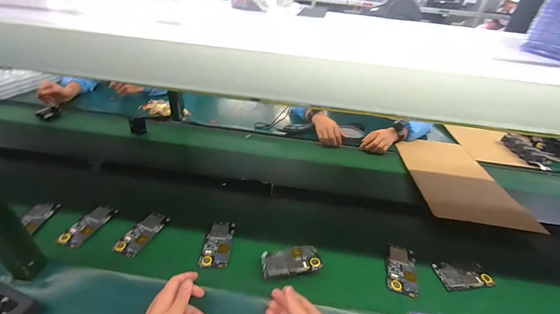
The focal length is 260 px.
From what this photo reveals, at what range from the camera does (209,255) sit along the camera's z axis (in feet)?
1.892

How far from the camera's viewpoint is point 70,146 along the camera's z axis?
41.66 inches

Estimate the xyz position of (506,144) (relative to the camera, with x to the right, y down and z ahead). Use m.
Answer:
(1.003, -0.056, 1.134)

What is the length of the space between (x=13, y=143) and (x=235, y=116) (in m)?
0.879

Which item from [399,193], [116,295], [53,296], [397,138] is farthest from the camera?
[397,138]

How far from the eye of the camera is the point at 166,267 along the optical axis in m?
0.578

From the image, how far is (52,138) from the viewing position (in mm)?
1030

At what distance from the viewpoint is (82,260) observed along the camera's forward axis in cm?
57.5

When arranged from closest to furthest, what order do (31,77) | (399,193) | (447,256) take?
1. (447,256)
2. (399,193)
3. (31,77)

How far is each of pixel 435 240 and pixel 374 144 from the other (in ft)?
1.272

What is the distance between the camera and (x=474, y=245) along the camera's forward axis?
27.63 inches

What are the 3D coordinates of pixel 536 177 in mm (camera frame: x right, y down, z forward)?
(1115, 90, 1111)

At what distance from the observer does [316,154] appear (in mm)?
1003

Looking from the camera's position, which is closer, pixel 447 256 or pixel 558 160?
pixel 447 256

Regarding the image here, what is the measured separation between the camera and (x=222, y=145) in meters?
1.029

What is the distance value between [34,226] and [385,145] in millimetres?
1093

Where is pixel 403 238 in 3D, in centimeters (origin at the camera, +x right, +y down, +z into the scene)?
(38.6, 25.5, 80.1)

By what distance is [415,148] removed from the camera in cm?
107.7

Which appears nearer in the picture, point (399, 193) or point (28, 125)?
point (399, 193)

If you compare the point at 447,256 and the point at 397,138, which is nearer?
the point at 447,256

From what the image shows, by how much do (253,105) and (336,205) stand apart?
2.537 ft

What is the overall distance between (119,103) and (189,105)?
0.367 metres

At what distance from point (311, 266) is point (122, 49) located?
0.497 meters
